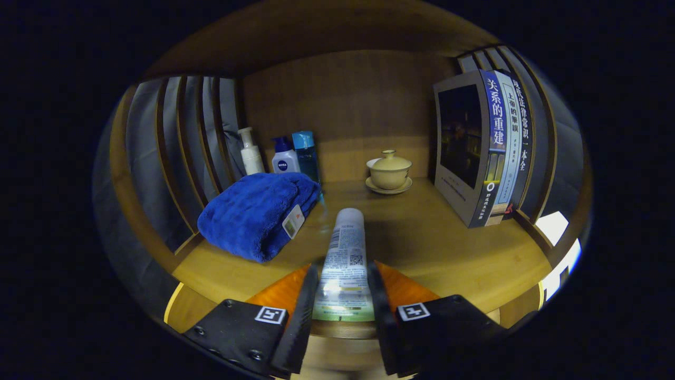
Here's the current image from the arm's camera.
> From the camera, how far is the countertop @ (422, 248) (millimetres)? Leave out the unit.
191
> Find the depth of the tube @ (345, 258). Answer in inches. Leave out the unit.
6.3
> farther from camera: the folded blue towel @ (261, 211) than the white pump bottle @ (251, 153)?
No
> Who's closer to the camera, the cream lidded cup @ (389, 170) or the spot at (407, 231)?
spot at (407, 231)
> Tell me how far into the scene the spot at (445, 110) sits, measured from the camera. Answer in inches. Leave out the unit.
8.7
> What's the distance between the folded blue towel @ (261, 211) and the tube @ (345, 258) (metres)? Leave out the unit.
0.124
